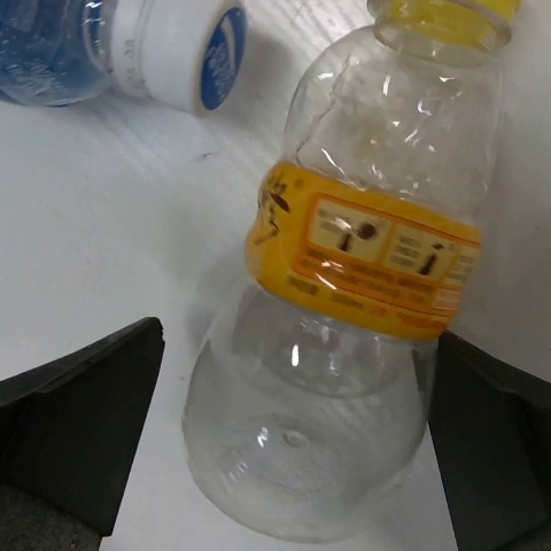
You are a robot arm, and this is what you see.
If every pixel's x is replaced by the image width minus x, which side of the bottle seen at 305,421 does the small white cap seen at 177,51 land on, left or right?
right
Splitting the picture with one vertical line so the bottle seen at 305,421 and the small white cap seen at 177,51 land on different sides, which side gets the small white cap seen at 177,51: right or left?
left
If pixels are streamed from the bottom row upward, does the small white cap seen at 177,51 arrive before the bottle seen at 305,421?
no
